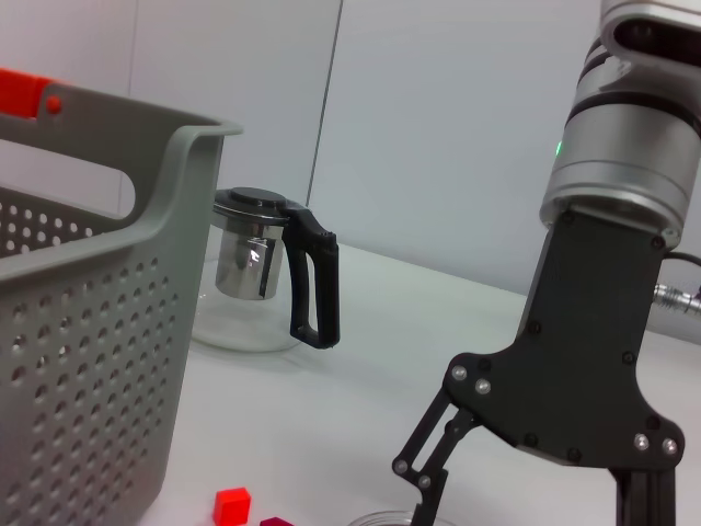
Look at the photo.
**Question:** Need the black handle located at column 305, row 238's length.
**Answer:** 0.107 metres

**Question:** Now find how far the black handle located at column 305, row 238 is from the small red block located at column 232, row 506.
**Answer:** 0.227 metres

